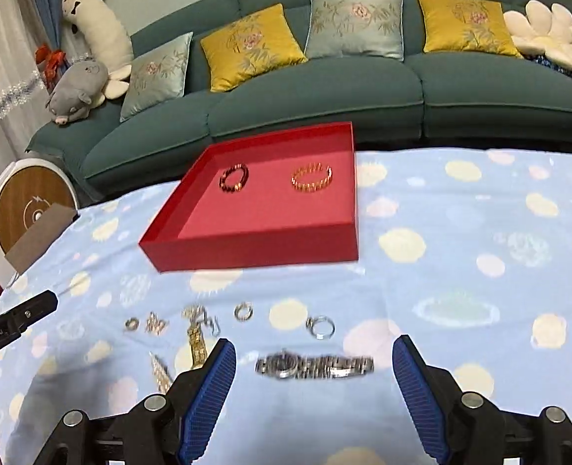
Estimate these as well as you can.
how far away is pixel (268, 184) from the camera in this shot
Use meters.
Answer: 0.440 meters.
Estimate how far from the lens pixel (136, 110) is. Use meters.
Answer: 1.318 meters.
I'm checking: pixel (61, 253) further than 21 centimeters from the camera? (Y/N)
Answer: Y.
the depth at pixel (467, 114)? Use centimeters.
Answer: 76.9 centimeters.
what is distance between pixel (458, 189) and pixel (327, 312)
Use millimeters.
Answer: 229 millimeters.
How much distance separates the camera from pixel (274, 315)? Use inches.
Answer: 10.4 inches.
